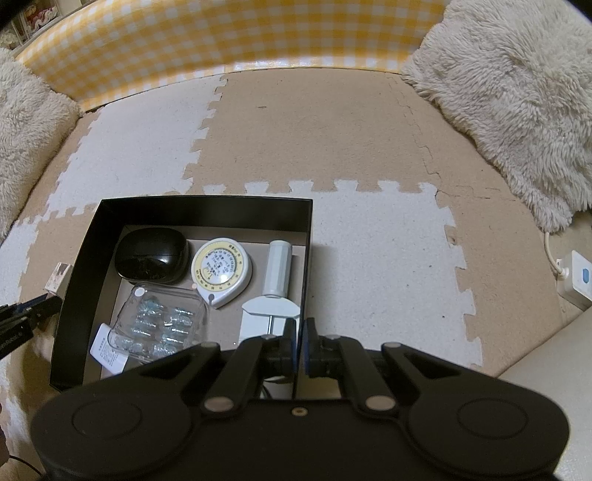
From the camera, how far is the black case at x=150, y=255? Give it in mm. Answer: roughly 218 mm
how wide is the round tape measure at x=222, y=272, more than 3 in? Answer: no
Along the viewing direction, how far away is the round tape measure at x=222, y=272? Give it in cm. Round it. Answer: roughly 22 cm
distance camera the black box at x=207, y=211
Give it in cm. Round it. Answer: roughly 21 cm
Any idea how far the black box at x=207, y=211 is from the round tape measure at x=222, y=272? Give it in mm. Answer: roughly 51 mm
